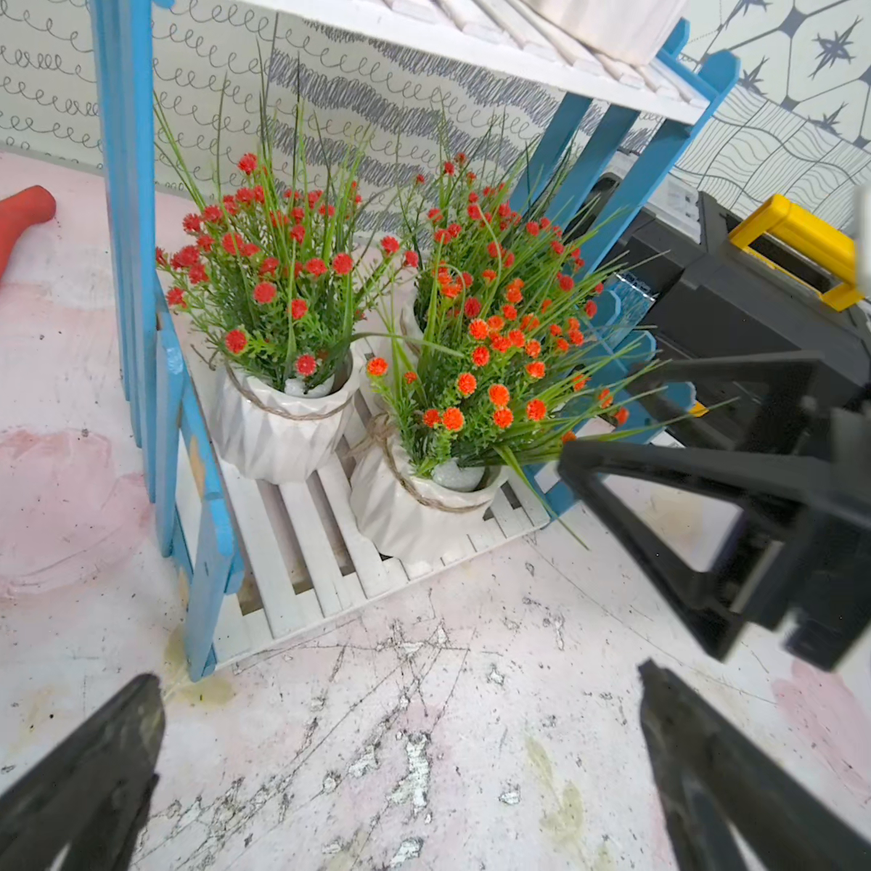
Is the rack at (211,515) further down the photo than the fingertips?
No.

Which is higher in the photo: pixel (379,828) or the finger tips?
The finger tips.

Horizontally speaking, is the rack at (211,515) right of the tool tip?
No.

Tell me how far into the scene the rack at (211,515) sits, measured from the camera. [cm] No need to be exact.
15

